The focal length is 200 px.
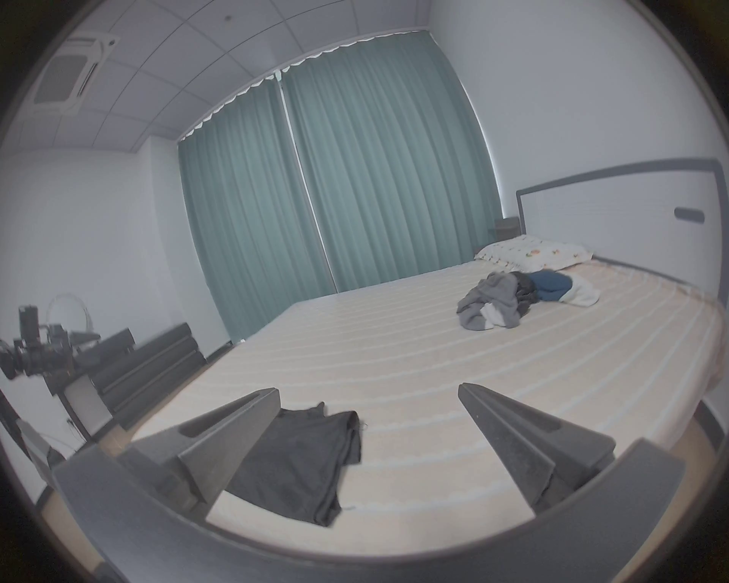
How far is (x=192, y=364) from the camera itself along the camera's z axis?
1.634 m

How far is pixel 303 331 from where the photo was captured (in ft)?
3.093

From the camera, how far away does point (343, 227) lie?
5.648 ft

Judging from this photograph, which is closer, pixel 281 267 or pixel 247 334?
pixel 281 267

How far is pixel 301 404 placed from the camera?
44.7cm

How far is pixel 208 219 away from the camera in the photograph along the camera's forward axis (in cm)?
185.1

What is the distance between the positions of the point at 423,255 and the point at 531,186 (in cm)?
103.8

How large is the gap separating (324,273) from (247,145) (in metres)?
1.611

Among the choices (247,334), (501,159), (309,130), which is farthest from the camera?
(247,334)

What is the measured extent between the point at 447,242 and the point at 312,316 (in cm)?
131.2

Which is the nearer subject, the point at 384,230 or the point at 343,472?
the point at 343,472

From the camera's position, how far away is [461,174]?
1.477m

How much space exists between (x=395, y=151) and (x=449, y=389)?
1.803 metres

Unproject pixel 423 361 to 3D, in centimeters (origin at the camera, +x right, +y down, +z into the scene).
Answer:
(15.7, 18.5, 49.5)

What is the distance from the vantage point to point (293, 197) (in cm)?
168.6

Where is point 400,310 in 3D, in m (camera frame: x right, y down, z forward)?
(0.167, 0.086, 0.880)

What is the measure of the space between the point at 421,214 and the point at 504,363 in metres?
1.504

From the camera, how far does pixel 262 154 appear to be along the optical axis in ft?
5.216

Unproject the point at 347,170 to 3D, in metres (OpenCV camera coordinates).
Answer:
(-0.141, -1.069, 1.568)

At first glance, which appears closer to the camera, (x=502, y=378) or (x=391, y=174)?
(x=502, y=378)

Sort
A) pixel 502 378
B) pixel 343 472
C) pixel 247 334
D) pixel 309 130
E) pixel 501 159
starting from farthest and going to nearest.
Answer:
pixel 247 334
pixel 309 130
pixel 501 159
pixel 502 378
pixel 343 472

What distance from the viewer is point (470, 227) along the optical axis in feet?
5.301

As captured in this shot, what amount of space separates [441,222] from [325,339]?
4.697 feet
